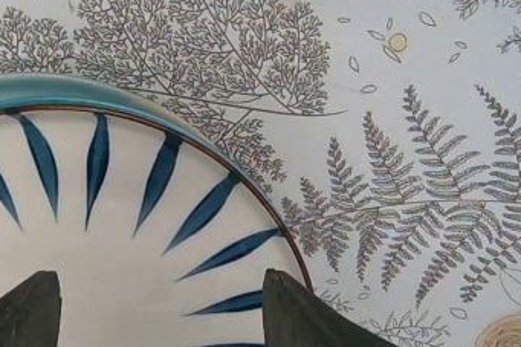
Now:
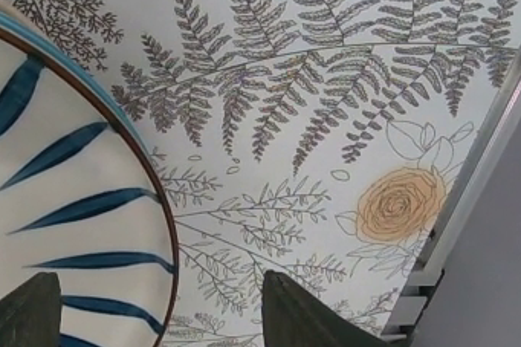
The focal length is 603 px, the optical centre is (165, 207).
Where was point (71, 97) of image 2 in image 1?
[253, 206]
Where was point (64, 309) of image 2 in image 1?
out of view
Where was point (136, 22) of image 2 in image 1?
[297, 167]
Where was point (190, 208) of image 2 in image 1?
hidden
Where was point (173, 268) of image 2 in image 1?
out of view
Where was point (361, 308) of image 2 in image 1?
out of view
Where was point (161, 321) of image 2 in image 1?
out of view
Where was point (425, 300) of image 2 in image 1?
out of view
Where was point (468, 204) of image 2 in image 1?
out of view
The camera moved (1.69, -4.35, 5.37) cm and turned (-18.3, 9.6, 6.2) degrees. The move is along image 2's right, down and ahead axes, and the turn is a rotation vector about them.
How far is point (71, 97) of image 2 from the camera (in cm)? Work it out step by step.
In image 1: (253, 206)
Lens distortion: small
Without the rotation = (253, 206) rotated by (18.3, -9.6, -6.2) degrees = (141, 3)
Shift in y = 3 - 97 = -94 px
Pixels from centre = 3 - 207 = -204 px
Depth = (focal length * move down - pixels from centre * move ahead) / shift = (603 * (-4.35) - (-204) * 5.37) / (-94) = (-2623.05 - (-1095.48)) / (-94) = -1527.57 / (-94) = 16.3 cm
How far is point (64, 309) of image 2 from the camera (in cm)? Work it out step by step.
In image 1: out of view, so can't triangulate
Depth by eye ~ 22.2 cm
